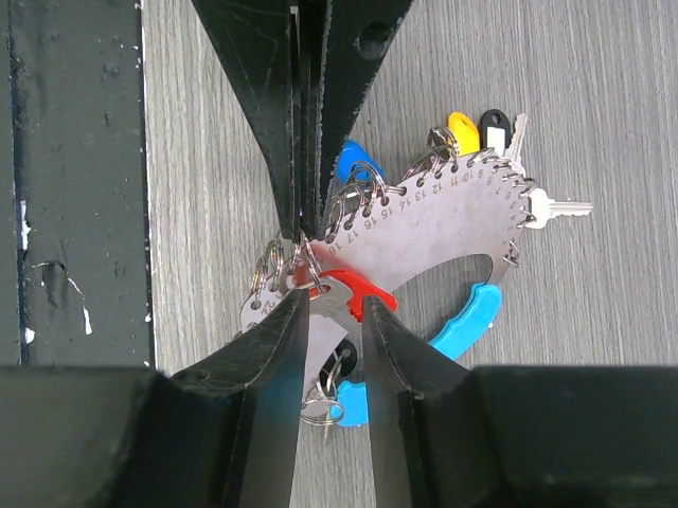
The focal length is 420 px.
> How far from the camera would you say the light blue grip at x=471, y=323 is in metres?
0.234
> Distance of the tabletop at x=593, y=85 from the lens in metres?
0.265
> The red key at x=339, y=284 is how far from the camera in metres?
0.161
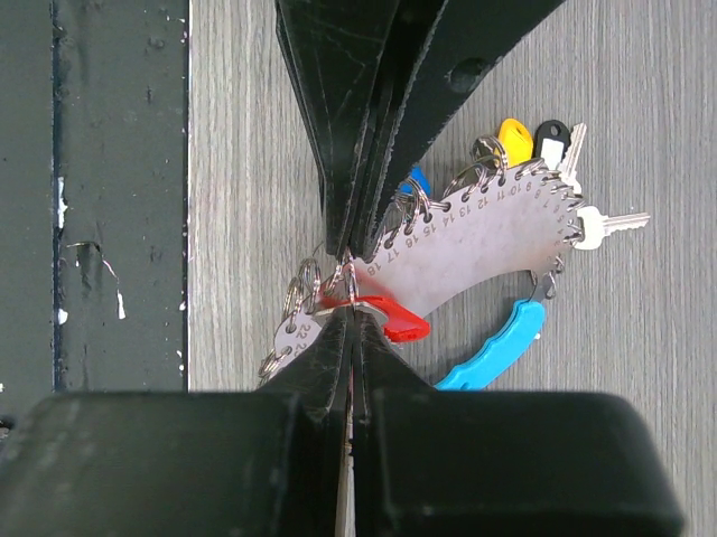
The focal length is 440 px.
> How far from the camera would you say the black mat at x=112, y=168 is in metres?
0.215
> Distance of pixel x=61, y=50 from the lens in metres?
0.210
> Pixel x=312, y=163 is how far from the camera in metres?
0.229
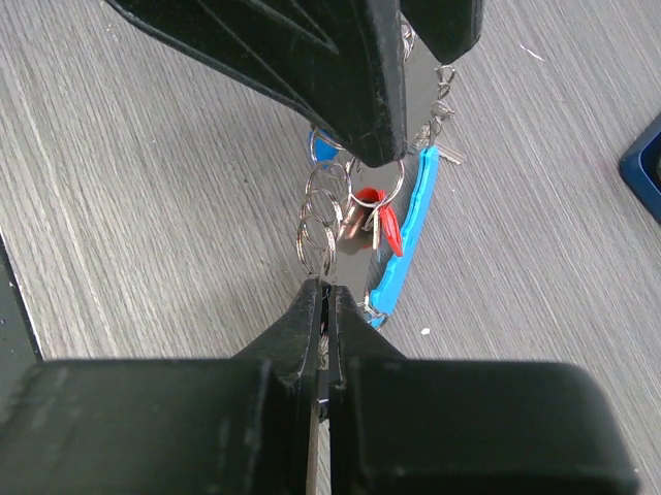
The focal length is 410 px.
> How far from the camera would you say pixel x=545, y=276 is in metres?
0.273
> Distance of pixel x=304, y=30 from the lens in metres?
0.083
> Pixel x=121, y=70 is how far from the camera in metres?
0.227
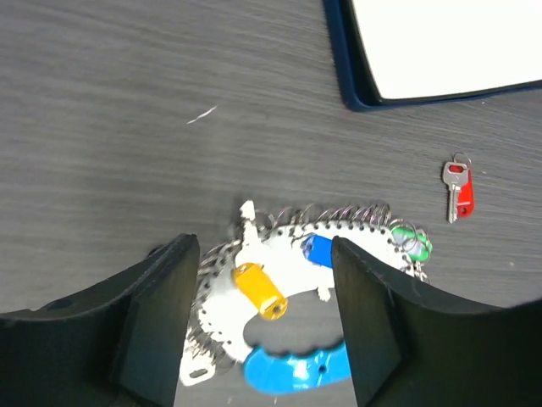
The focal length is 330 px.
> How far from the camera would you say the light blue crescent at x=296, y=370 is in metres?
0.243
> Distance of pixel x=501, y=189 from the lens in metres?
0.306
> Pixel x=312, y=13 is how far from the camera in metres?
0.257
